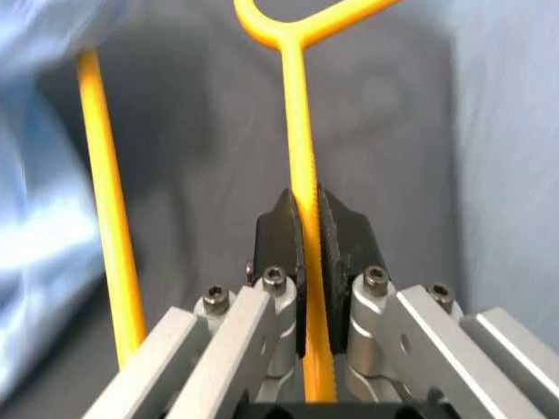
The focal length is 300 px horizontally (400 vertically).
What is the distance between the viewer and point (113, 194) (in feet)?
0.451

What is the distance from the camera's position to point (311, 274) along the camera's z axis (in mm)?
125

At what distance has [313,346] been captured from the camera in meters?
0.120

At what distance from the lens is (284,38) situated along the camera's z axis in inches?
6.23

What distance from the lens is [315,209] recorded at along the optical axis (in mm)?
133

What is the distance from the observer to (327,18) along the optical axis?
0.534 feet

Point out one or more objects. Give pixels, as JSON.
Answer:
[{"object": "thin orange plastic hanger", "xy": [300, 129]}]

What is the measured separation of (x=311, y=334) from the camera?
0.121 meters
